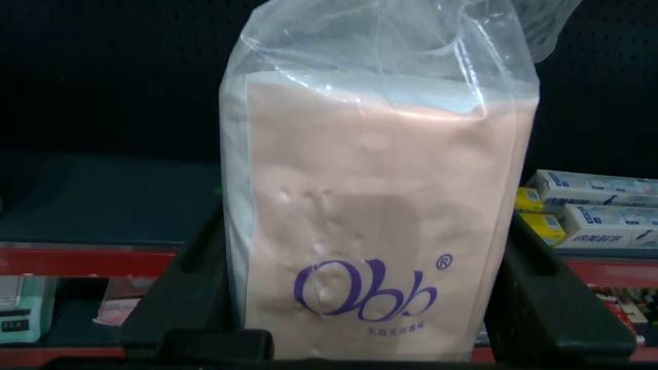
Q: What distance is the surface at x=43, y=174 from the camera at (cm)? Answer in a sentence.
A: The surface at x=43, y=174 appears at a camera distance of 43.3 centimetres.
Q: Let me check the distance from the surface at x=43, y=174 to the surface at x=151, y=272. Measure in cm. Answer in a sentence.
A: In the real scene, the surface at x=43, y=174 and the surface at x=151, y=272 are separated by 19.7 centimetres, point to point.
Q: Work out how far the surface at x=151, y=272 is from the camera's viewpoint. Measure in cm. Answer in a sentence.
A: The surface at x=151, y=272 has a depth from the camera of 40.6 centimetres.
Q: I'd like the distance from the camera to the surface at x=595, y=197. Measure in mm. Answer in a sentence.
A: From where the picture was taken, the surface at x=595, y=197 is about 457 millimetres away.
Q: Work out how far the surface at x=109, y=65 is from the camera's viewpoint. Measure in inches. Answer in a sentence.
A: The surface at x=109, y=65 appears at a camera distance of 15.7 inches.
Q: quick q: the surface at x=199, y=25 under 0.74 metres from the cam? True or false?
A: true
